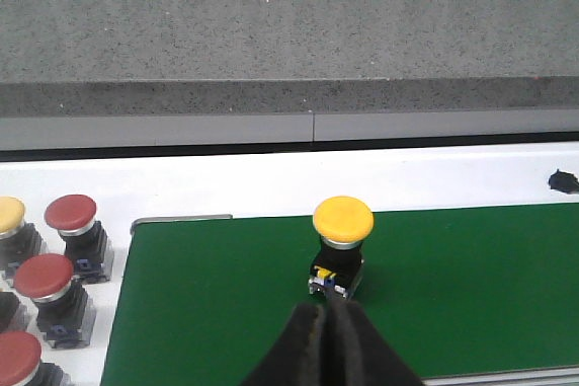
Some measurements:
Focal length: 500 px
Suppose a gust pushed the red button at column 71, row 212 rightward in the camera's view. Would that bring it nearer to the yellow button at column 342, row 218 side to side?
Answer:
Yes
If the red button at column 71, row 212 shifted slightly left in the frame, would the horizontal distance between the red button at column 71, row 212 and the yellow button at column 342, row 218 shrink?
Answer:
No
